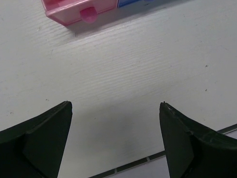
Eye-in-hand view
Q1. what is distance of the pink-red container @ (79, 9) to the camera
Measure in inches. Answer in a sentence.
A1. From where the picture was taken, the pink-red container @ (79, 9) is about 7.8 inches away.

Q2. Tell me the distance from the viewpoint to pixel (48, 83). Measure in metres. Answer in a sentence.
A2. Pixel (48, 83) has a depth from the camera of 0.263 metres.

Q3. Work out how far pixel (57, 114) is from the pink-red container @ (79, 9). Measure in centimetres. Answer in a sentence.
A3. The actual distance between pixel (57, 114) and the pink-red container @ (79, 9) is close to 12.7 centimetres.

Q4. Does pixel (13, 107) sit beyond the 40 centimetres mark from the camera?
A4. Nope

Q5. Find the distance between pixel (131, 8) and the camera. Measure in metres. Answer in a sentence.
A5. Measured from the camera, pixel (131, 8) is 0.250 metres away.

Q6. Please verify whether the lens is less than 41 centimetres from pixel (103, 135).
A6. Yep

